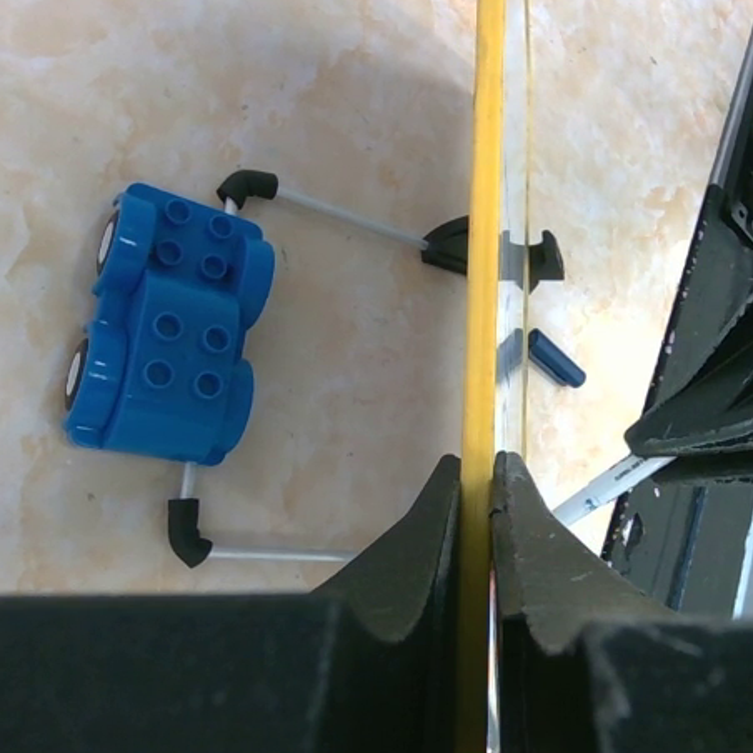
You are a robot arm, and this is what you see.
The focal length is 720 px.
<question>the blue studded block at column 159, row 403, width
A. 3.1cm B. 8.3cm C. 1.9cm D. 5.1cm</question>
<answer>D</answer>
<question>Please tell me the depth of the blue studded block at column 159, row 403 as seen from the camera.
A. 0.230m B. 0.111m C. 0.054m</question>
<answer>A</answer>
